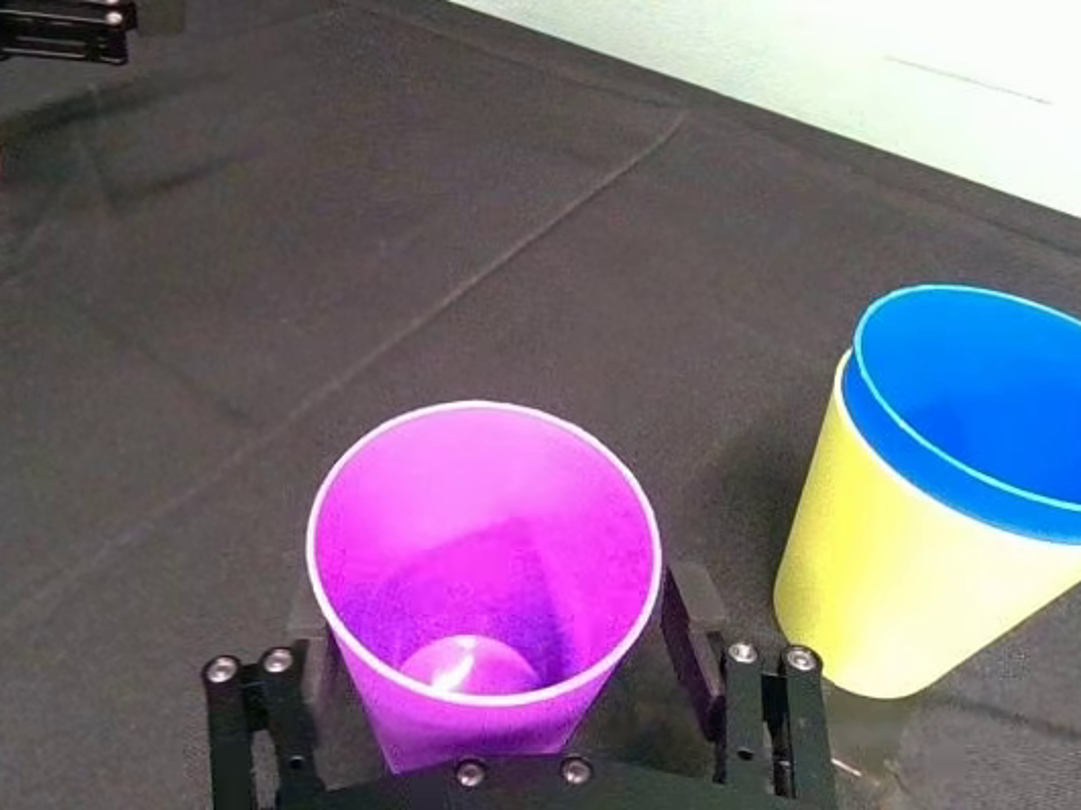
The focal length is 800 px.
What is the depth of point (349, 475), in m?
0.157
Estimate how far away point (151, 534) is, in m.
0.238
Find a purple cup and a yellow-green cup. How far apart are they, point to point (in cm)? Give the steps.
Purple cup: pixel (487, 544), depth ≈ 19.1 cm
Yellow-green cup: pixel (943, 524), depth ≈ 15.2 cm
Offset across the image ≈ 8.6 cm
Depth offset = 19.1 - 15.2 = 3.9 cm
Distance = sqrt(offset across the image^2 + depth offset^2) = sqrt(8.6^2 + 3.9^2) = 9.4 cm
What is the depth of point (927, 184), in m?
0.398
